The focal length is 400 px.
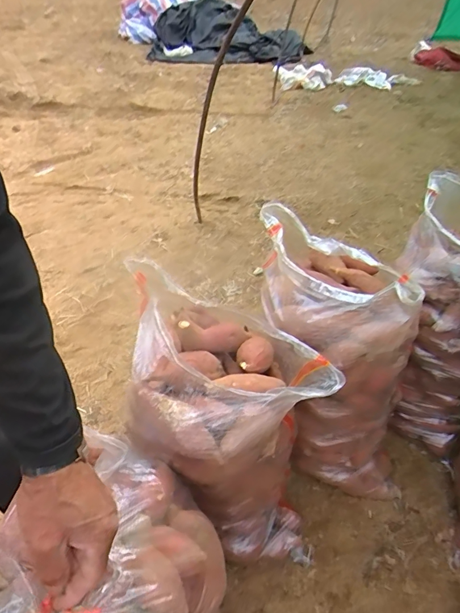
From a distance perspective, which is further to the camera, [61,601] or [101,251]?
[101,251]

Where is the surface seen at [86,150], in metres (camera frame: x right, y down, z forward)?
(-0.881, -0.958, 2.461)

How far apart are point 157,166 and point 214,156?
0.366 meters

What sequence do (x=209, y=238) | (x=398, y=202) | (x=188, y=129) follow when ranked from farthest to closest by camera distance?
1. (x=188, y=129)
2. (x=398, y=202)
3. (x=209, y=238)

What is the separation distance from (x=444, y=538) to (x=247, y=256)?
1.100 metres

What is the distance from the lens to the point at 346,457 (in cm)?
87.3

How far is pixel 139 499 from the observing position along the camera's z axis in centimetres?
51.9

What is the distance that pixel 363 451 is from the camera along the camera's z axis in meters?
0.858

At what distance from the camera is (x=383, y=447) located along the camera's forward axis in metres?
1.041

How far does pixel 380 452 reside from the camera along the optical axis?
3.324 ft

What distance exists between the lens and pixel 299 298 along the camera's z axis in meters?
0.678

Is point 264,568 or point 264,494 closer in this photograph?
point 264,494

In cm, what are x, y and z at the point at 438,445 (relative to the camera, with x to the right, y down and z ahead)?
(53.9, 36.1, 104.1)

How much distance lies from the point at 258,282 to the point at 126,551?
120.8 centimetres

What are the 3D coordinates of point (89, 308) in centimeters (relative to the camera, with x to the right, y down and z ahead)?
(-52.4, 0.7, 150.0)

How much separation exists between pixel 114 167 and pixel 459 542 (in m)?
2.277

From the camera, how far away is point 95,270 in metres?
1.697

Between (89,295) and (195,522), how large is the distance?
115.7 centimetres

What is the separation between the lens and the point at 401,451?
1.069m

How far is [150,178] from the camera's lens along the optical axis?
2.114 meters

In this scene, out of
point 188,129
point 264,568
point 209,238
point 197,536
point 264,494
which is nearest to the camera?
point 197,536

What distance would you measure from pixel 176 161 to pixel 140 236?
2.437 feet

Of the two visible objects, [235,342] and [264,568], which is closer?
[235,342]
